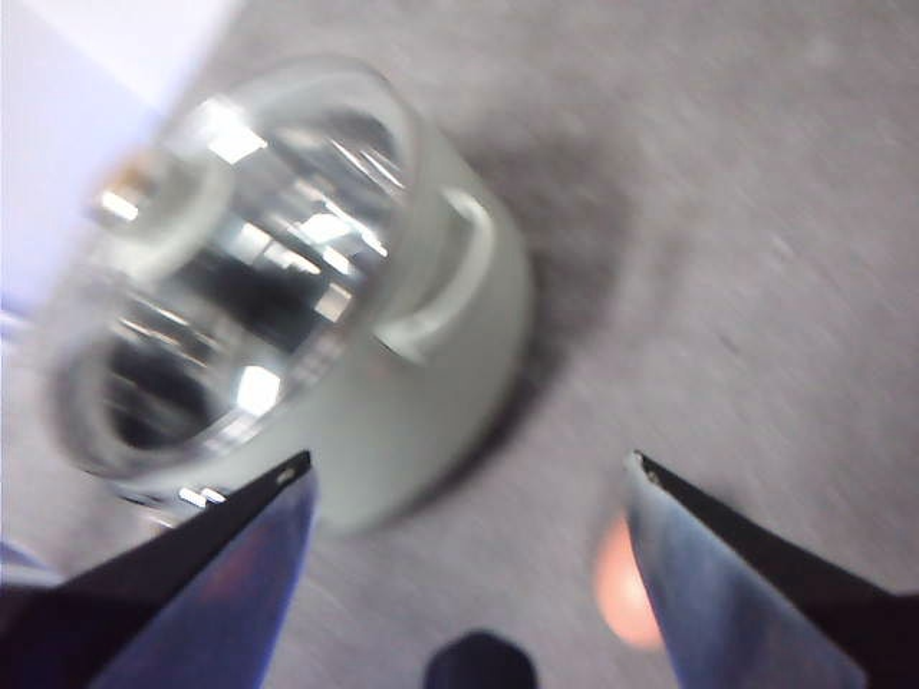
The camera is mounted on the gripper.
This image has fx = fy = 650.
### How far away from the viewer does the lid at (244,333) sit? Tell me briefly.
The depth of the lid is 427 mm.

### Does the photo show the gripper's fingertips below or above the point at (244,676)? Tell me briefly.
The gripper's fingertips appear above the point at (244,676) in the photo.

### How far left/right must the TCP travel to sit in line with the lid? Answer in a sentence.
To be in line with the lid, the fingertips should slide 148 mm to the left.

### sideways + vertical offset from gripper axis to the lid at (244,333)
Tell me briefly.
Move 148 mm to the left and 77 mm down.

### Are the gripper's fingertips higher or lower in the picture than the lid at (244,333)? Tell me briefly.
In the picture, the gripper's fingertips appear lower than the lid at (244,333).

